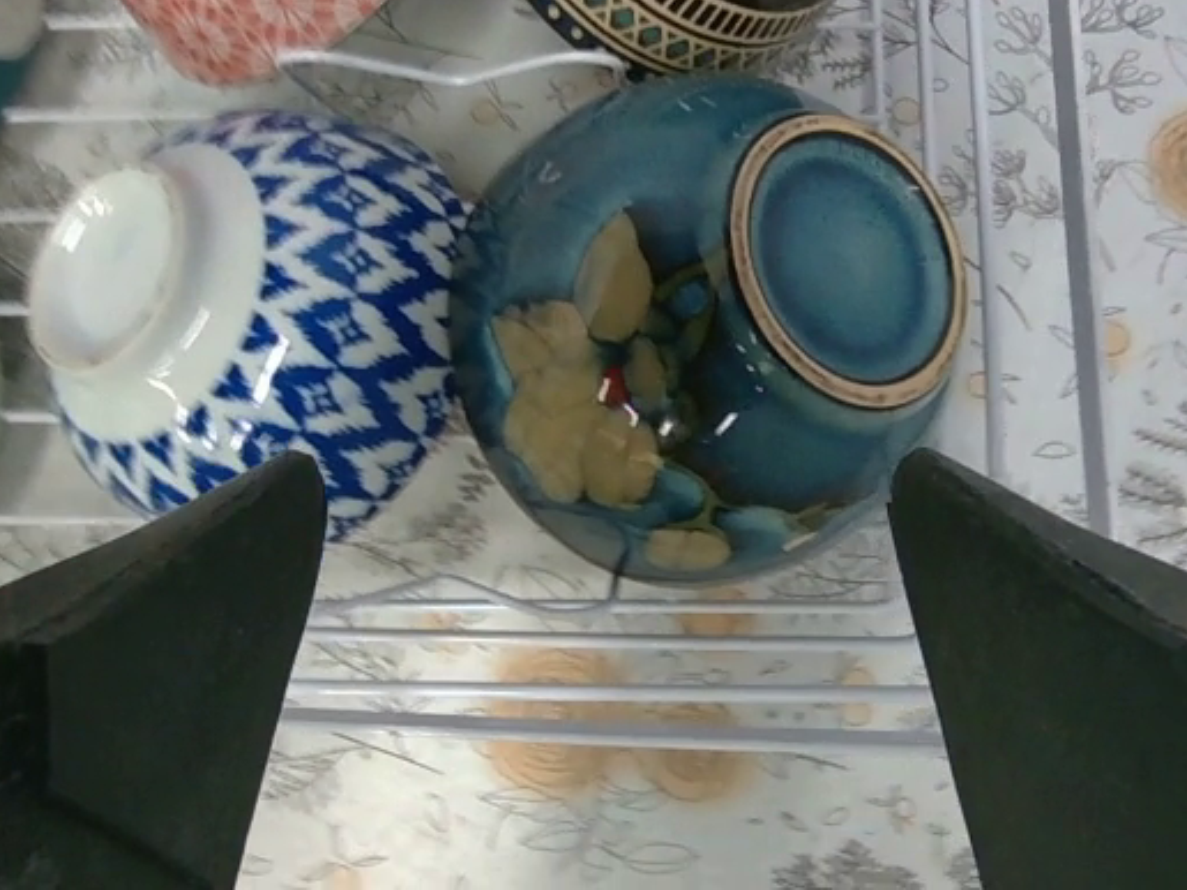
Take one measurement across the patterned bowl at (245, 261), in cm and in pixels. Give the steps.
True size ≈ 9.2 cm
Opposite edges: (28, 291), (442, 342)
Size in the image = sqrt((442 - 28)^2 + (342 - 291)^2) = 417 px
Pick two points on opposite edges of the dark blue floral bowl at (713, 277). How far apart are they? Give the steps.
True size ≈ 10.5 cm
Opposite edges: (563, 540), (831, 112)
Size in the image = sqrt((831 - 563)^2 + (540 - 112)^2) = 505 px
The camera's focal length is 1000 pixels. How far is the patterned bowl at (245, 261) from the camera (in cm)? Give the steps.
Depth = focal length * true size / size in the image = 1000 * 9.2 / 417 = 22.1 cm
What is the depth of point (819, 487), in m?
0.199
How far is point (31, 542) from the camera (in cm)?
30.3
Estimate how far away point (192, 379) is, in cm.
20.4
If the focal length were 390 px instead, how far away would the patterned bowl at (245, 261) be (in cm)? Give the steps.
Depth = focal length * true size / size in the image = 390 * 9.2 / 417 = 8.6 cm
